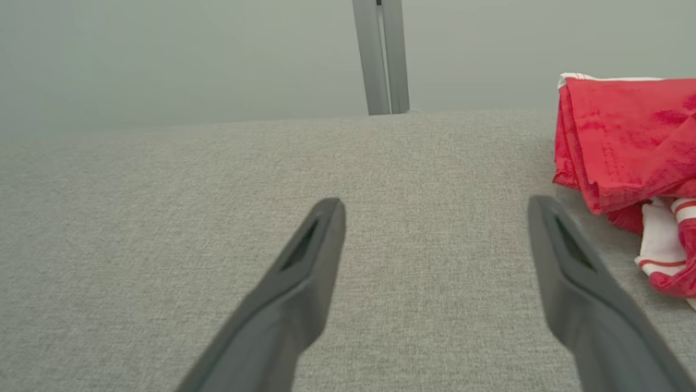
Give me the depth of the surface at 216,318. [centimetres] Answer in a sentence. The surface at 216,318 sits 25.9cm from the camera.
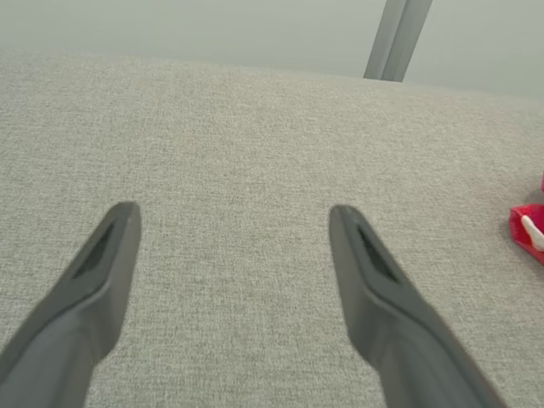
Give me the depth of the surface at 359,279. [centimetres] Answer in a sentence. The surface at 359,279 sits 8.8cm from the camera.
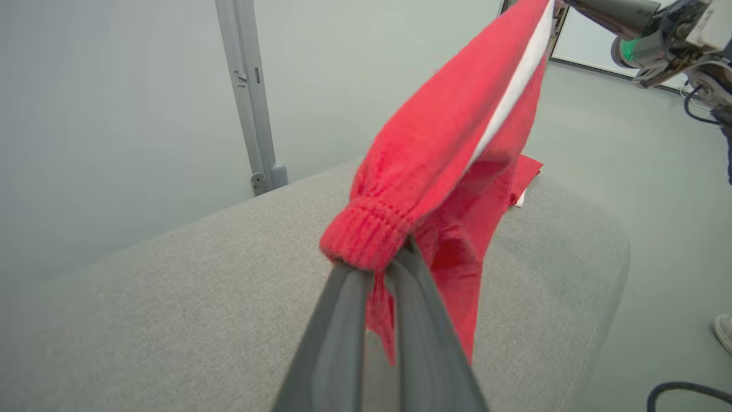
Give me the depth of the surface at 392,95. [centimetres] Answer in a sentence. The surface at 392,95 sits 97.3cm from the camera.
